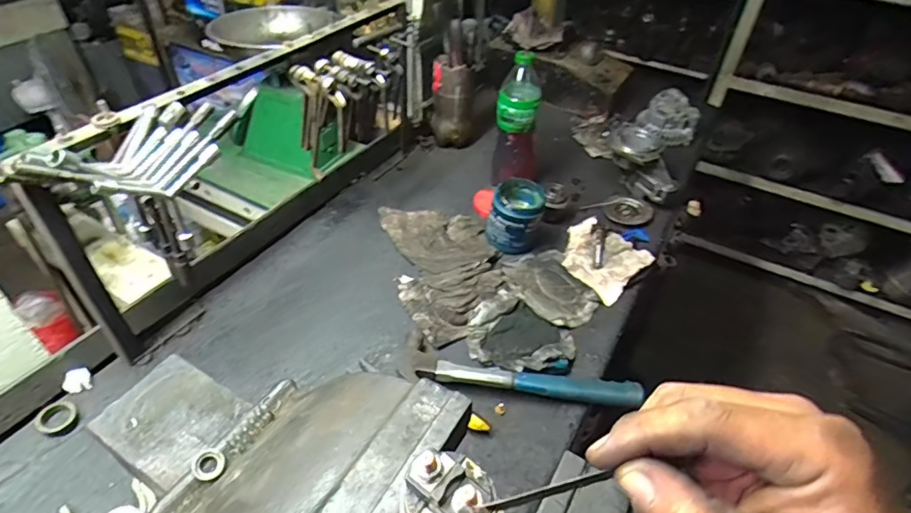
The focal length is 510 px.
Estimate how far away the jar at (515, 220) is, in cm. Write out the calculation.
Edge pixels: (524, 178), (506, 254)
Real size across the line of sight ≈ 13.7 cm
Size in pixels = sqrt((524 - 506)^2 + (254 - 178)^2) = 78 px
Distance from the camera = focal length * real size / size in pixels = 510 * 13.7 / 78 = 89.6 cm
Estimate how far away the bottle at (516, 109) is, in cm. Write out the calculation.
Edge pixels: (522, 50), (512, 178)
Real size across the line of sight ≈ 23.8 cm
Size in pixels = sqrt((522 - 512)^2 + (178 - 50)^2) = 128 px
Distance from the camera = focal length * real size / size in pixels = 510 * 23.8 / 128 = 94.8 cm
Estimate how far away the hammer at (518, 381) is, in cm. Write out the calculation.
Edge pixels: (403, 351), (636, 407)
Real size across the line of sight ≈ 33.2 cm
Size in pixels = sqrt((636 - 403)^2 + (407 - 351)^2) = 240 px
Distance from the camera = focal length * real size / size in pixels = 510 * 33.2 / 240 = 70.5 cm
